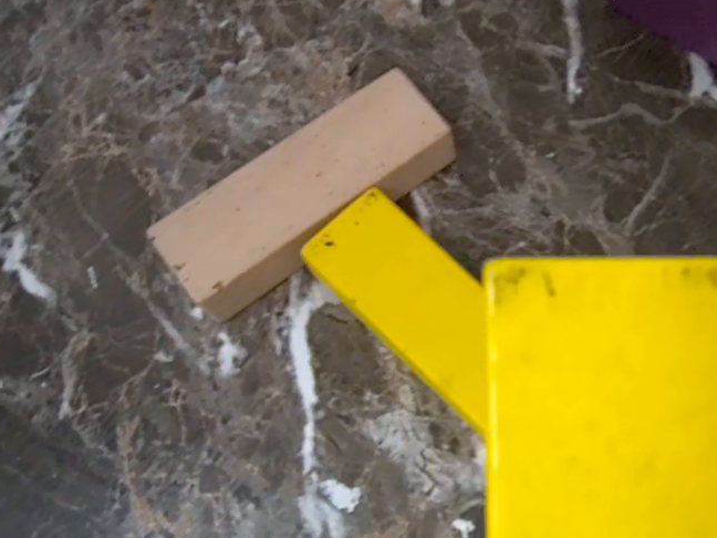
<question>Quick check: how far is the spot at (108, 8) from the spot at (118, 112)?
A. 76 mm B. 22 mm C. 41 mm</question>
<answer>C. 41 mm</answer>
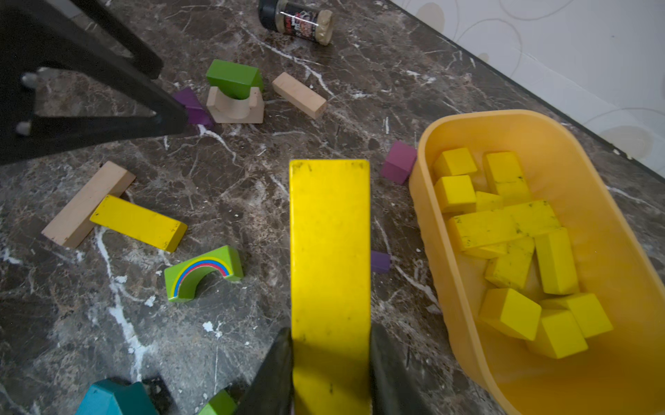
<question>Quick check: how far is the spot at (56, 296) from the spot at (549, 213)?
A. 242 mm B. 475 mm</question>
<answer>B. 475 mm</answer>
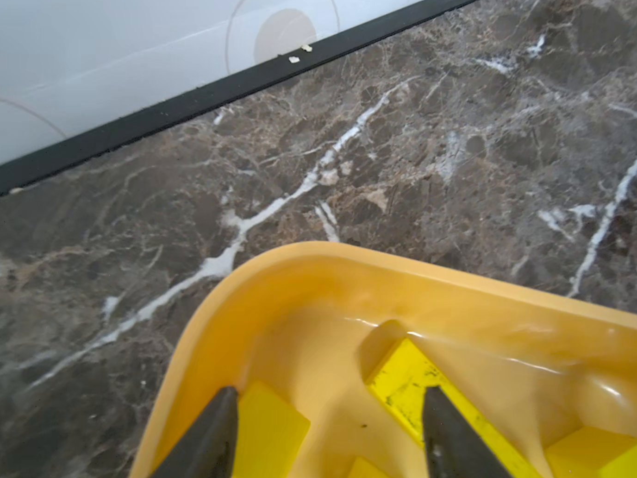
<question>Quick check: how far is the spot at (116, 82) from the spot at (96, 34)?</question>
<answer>30 mm.</answer>
